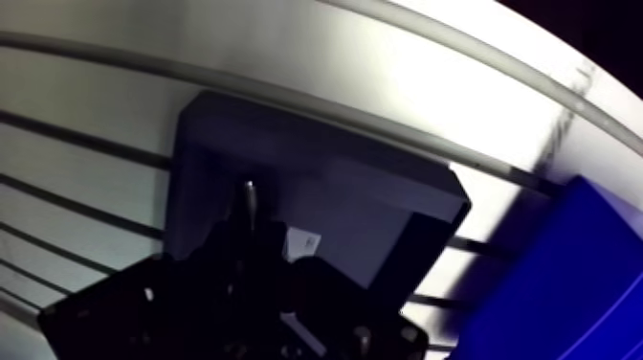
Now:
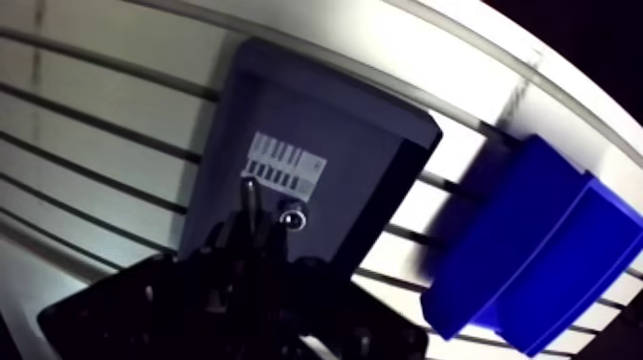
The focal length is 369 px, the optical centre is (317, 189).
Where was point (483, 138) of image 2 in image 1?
[516, 187]
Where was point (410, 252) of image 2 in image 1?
[429, 316]
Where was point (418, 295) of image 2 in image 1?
[443, 355]
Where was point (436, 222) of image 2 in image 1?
[459, 285]
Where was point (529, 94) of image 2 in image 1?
[574, 128]
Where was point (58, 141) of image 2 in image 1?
[16, 216]
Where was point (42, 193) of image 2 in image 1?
[14, 266]
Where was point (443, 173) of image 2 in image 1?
[465, 234]
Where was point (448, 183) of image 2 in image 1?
[472, 243]
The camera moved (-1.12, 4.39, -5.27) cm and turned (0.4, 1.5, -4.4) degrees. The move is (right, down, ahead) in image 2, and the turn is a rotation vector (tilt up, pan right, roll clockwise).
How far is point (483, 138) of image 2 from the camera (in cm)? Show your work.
In image 1: (516, 187)
Lens distortion: too large to triangulate
Estimated depth ≈ 23.4 cm
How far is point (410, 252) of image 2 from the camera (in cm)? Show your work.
In image 1: (429, 316)
Lens distortion: too large to triangulate
Estimated depth ≈ 28.8 cm
